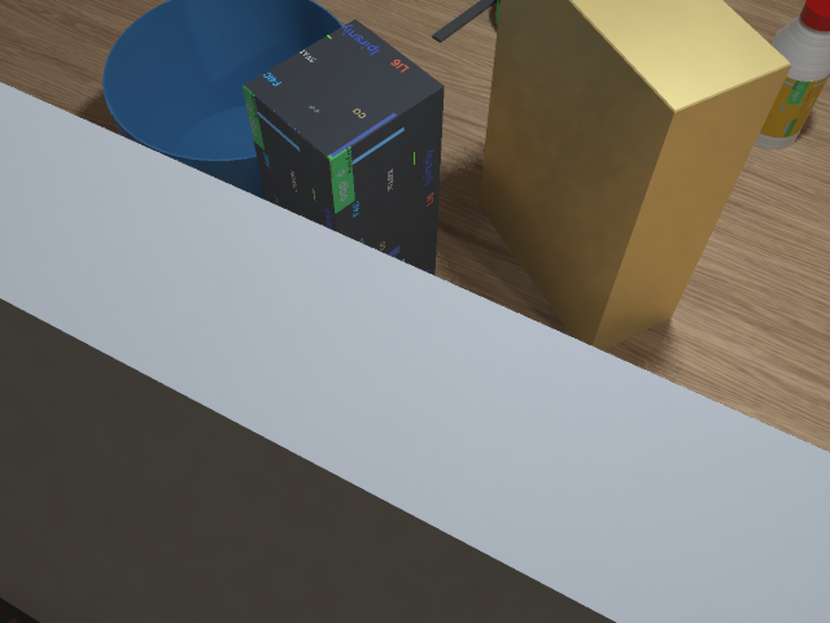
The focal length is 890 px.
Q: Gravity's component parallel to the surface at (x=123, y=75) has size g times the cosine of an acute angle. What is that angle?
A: 6 degrees
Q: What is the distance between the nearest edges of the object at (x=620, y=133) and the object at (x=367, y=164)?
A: 7.2cm
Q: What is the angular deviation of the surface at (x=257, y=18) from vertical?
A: 7 degrees
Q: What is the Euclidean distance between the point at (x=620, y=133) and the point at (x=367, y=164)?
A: 14.1cm
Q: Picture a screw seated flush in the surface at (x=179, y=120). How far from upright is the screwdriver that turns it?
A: 66 degrees
